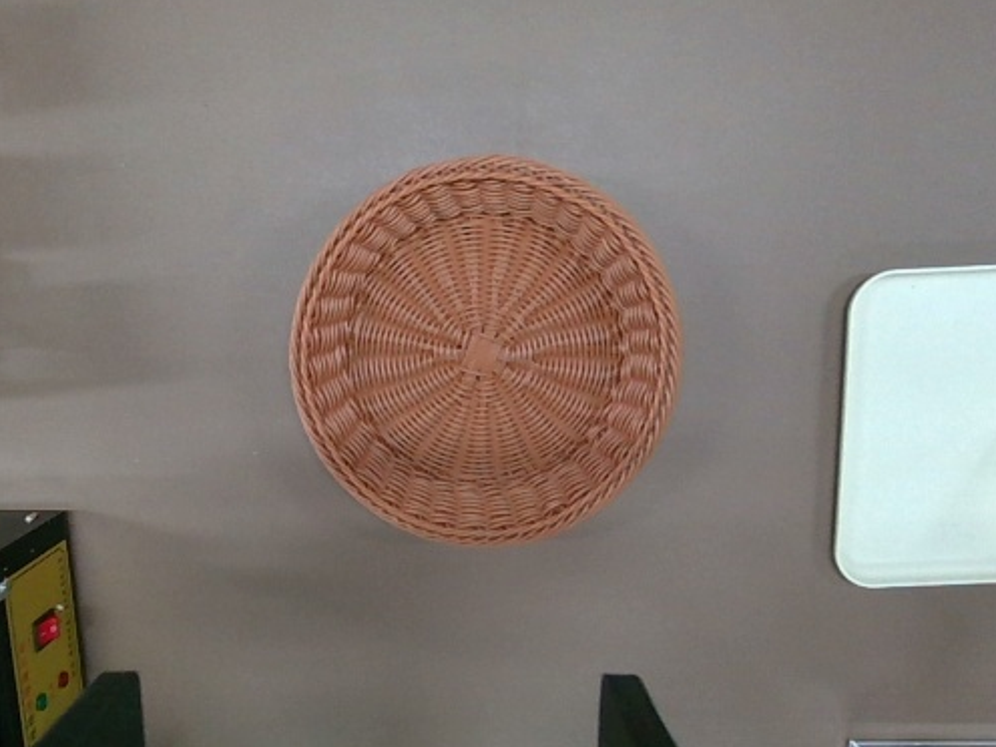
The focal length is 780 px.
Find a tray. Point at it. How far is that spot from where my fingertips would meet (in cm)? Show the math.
Where the fingertips would meet: at (377, 685), depth ≈ 16.3 cm
Tray: at (932, 426), depth ≈ 63.4 cm
Ahead = object depth - fingertip depth = 63.4 - 16.3 = 47.1 cm
Right of the fingertips ≈ 42.0 cm
Down from the fingertips ≈ -6.0 cm
Total distance = √(ahead² + right² + down²) = √(47.1² + 42.0² + (-6.0)²) = 63.4 cm
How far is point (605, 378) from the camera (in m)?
0.622
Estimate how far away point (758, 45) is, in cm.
58.3
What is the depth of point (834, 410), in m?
0.637
